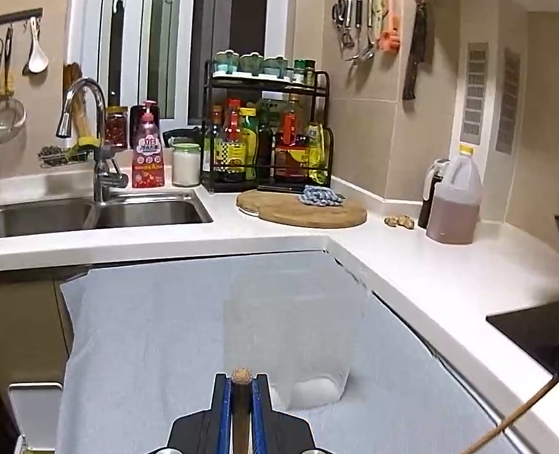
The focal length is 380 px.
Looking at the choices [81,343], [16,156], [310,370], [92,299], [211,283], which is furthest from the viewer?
[16,156]

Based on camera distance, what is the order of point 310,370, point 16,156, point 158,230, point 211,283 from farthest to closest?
1. point 16,156
2. point 158,230
3. point 211,283
4. point 310,370

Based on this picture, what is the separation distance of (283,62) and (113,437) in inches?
44.52

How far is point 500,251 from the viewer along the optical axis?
90.0 cm

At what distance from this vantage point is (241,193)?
1.073 metres

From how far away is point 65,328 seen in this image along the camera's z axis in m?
0.699

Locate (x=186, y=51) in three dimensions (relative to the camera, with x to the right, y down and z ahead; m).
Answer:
(-0.313, -0.643, 1.235)

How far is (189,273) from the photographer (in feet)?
2.272

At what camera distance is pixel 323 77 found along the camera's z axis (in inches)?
49.32

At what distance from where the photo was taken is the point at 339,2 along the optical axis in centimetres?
111.9

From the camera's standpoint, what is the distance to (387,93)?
0.965 metres

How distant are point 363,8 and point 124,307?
3.432 ft

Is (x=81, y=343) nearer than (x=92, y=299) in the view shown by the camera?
Yes

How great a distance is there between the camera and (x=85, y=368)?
1.353ft

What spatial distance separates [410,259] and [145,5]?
1206mm

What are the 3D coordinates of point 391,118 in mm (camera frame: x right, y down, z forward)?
(299, -296, 960)

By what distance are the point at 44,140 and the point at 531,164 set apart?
148.5 centimetres

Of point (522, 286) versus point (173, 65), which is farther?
point (173, 65)

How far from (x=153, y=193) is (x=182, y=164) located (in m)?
0.136

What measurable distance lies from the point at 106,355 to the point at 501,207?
106.7 cm

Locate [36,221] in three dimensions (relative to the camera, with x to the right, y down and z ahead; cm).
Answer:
(-66.8, -3.9, 89.8)

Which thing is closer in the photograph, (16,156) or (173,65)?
(16,156)

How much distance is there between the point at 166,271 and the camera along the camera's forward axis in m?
0.697
